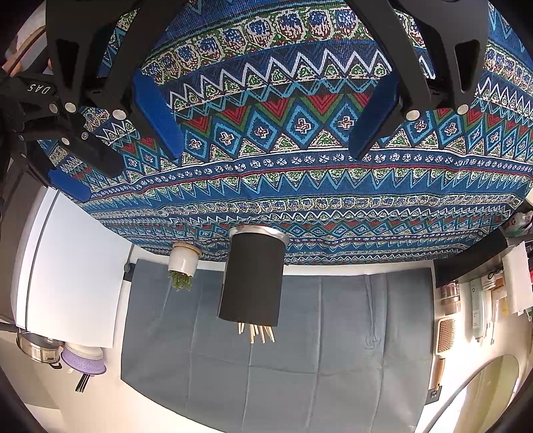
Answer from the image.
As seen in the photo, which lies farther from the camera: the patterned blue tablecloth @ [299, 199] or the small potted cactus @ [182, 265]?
the small potted cactus
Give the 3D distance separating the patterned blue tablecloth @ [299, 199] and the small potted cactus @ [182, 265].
36.2 cm
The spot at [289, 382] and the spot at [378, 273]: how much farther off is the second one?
10.0 cm
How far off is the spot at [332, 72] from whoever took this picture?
11.2 cm
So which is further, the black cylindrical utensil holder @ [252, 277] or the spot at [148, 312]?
the spot at [148, 312]
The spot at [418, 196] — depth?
21.5 cm
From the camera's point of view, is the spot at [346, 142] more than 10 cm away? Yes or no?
yes
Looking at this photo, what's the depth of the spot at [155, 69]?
11.5 cm
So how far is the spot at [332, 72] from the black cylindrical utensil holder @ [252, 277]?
29.5 cm
